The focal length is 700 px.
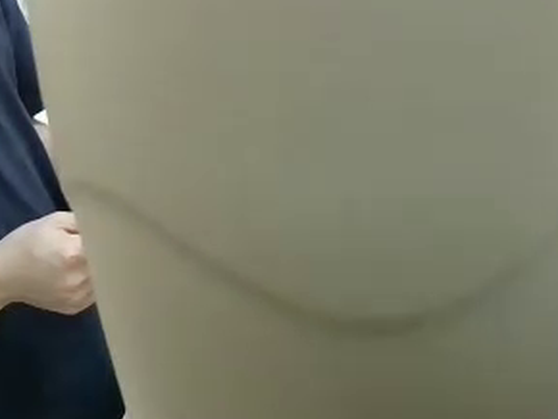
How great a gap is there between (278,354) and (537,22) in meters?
0.04

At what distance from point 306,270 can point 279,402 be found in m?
0.02

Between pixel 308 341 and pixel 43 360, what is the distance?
2.205ft

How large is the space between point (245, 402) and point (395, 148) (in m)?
0.03

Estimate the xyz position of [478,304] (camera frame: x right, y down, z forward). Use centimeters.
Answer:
(1.9, 0.9, 6.3)

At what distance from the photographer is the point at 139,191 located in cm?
6.4

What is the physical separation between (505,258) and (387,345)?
1.4 centimetres

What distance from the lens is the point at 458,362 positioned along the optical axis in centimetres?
6.6

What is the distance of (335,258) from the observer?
0.06 meters

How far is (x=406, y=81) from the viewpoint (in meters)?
0.05

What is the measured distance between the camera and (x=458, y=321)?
0.210 feet

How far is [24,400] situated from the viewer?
2.155 ft

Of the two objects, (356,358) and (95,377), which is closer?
(356,358)

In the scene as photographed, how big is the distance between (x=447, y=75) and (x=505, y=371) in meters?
0.03

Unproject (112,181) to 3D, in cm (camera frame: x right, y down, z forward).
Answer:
(-1.6, -0.3, 6.6)

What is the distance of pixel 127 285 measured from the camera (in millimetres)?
72

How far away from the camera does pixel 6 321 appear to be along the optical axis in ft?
2.10

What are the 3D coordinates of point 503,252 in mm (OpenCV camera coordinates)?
(20, 4, 61)

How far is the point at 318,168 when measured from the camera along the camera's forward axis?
57 mm

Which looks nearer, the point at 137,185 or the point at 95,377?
the point at 137,185
